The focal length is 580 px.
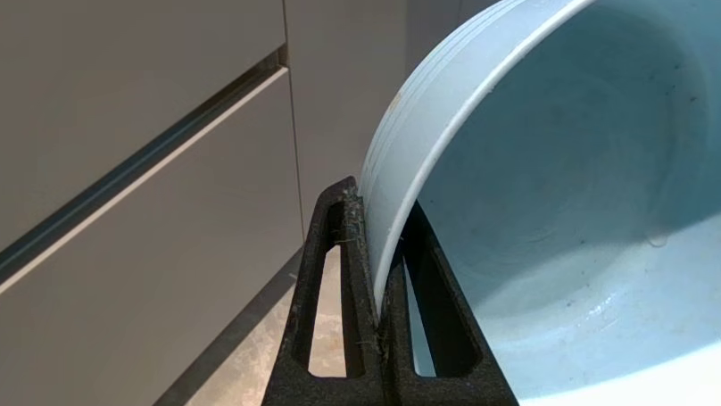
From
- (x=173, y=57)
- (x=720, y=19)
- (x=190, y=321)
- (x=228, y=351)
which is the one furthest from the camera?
(x=228, y=351)

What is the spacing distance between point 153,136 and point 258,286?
345mm

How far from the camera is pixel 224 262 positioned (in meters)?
0.71

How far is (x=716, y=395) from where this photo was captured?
19.8 cm

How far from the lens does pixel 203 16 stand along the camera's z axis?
20.66 inches

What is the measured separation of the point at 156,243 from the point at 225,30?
0.732 feet

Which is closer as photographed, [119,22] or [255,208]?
[119,22]

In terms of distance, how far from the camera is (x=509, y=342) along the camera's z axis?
22.1cm

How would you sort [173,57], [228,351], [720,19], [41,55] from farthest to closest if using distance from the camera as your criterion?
[228,351]
[173,57]
[41,55]
[720,19]

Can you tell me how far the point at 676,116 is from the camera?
20.0cm

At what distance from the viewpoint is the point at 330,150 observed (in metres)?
0.85

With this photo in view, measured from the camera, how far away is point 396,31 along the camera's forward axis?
87.6cm

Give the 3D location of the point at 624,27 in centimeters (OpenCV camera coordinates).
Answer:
(7.8, -5.2, 18.1)

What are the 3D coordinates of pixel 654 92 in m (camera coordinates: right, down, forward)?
(0.094, -0.035, 0.197)

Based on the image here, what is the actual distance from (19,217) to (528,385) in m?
0.40

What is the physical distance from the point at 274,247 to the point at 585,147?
25.34 inches

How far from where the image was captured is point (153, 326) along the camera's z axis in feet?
2.07

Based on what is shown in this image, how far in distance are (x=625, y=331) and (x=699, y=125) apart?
0.08 meters

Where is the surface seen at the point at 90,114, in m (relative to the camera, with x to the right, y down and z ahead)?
(-0.218, -0.071, 0.456)

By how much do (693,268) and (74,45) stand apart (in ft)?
1.36

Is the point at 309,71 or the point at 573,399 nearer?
the point at 573,399

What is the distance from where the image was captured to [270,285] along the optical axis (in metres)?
0.94

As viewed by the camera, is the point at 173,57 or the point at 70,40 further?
the point at 173,57
